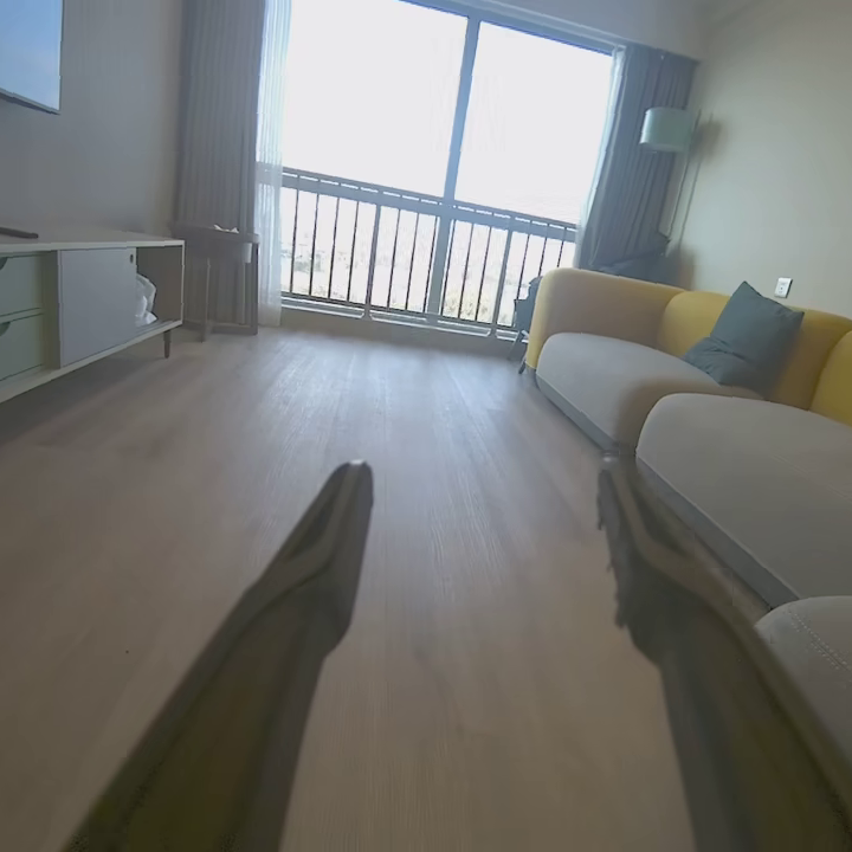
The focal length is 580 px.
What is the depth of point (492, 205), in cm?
352.4
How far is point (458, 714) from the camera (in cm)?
83.3
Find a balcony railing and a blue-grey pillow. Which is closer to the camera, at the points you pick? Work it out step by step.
Balcony railing: pixel (402, 252), depth ≈ 350.3 cm
Blue-grey pillow: pixel (744, 350), depth ≈ 201.1 cm
Depths: 201.1 < 350.3
Answer: blue-grey pillow
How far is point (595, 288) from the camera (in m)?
2.824
